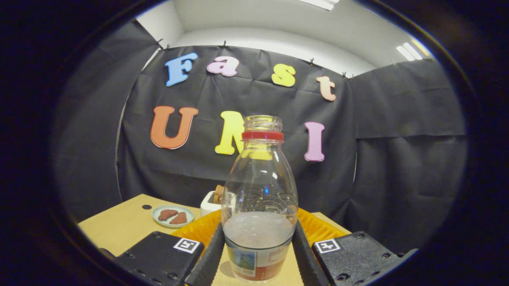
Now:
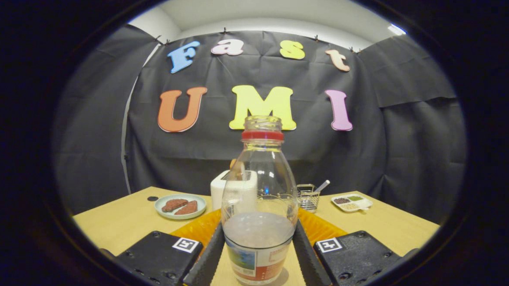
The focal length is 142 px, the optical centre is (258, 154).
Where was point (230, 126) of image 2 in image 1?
[216, 150]
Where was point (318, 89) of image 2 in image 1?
[299, 119]
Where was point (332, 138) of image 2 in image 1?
[304, 166]
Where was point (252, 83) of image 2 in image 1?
[240, 110]
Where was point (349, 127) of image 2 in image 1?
[321, 158]
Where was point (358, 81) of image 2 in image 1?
[340, 111]
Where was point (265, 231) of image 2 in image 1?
moved
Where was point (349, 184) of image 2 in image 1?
[314, 205]
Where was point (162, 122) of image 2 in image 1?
[154, 136]
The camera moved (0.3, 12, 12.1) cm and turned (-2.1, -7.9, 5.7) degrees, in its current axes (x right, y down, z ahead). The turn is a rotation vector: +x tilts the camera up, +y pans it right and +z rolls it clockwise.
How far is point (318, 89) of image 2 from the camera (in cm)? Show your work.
Match in image 1: (299, 119)
Lens distortion: too large to triangulate
Depth ~ 70.9 cm
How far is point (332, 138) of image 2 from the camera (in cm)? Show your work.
Match in image 1: (304, 166)
Lens distortion: too large to triangulate
Depth ~ 69.5 cm
